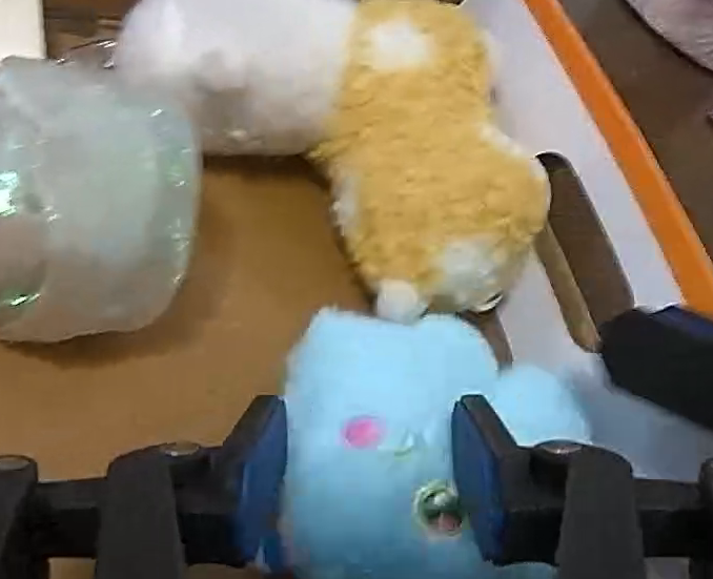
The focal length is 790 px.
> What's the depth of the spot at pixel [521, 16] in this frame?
around 9.9 in
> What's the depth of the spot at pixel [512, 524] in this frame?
around 4.0 in
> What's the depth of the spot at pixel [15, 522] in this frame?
around 3.3 in
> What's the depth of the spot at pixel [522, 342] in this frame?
around 9.3 in
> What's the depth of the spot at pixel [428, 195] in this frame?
around 8.0 in
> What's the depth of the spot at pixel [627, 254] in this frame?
around 8.3 in
